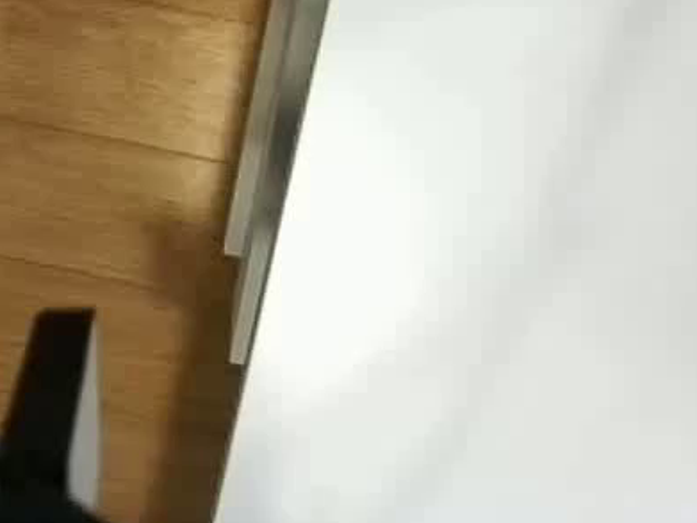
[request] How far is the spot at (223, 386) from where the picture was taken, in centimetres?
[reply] It's roughly 131.8 cm from the lens.
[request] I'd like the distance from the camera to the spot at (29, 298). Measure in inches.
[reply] Roughly 51.0 in.
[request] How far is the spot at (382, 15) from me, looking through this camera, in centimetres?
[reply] I'd say 51.9 cm.
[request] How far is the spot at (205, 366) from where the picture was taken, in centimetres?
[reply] I'd say 131.4 cm.
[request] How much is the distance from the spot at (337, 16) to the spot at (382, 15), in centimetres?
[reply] Around 1.8 cm.
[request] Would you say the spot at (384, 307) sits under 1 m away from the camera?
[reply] yes
